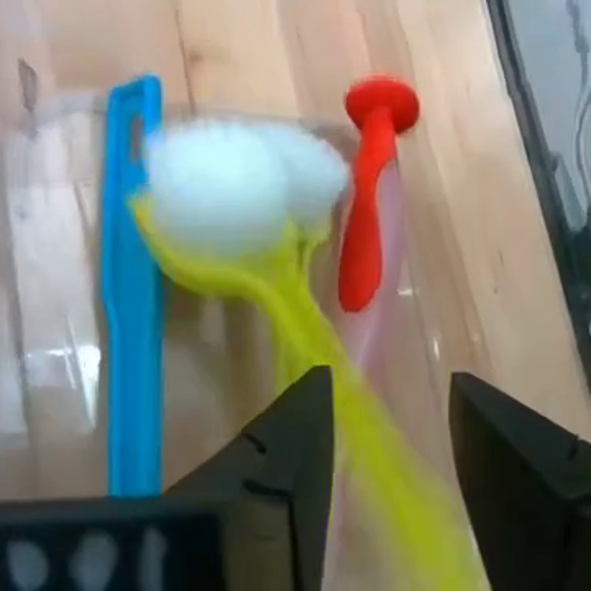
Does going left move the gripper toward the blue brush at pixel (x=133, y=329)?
Yep.
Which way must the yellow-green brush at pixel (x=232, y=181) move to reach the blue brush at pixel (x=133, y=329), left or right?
left
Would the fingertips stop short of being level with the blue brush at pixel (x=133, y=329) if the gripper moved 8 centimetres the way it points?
Nope.
